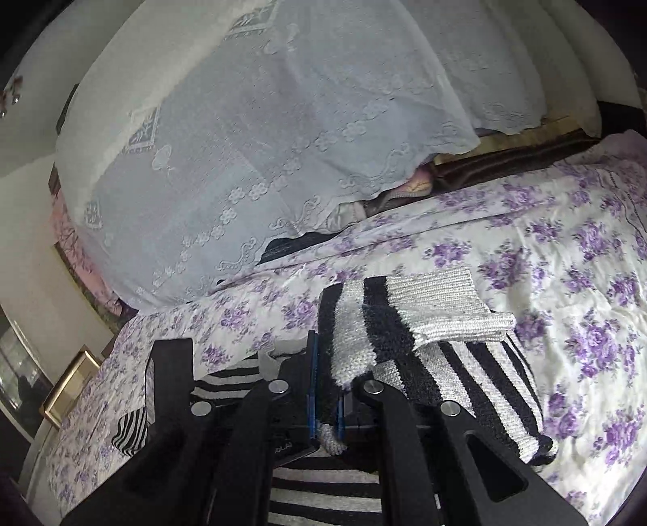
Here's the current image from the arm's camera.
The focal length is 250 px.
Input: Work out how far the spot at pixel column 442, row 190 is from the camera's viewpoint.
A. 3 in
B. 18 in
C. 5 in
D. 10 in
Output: B. 18 in
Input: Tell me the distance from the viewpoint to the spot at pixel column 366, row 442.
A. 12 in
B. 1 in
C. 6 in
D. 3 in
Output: D. 3 in
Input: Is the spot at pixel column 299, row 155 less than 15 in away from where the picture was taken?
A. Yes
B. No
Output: B. No
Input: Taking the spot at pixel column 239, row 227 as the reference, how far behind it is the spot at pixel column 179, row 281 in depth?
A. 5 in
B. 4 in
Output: A. 5 in
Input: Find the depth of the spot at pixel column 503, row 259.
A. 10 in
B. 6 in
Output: A. 10 in
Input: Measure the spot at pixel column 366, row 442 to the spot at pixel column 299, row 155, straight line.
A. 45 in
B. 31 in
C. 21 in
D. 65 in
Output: C. 21 in
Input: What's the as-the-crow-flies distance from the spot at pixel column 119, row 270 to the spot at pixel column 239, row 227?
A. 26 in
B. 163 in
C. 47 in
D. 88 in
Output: A. 26 in
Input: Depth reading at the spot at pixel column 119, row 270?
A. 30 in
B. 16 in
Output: A. 30 in
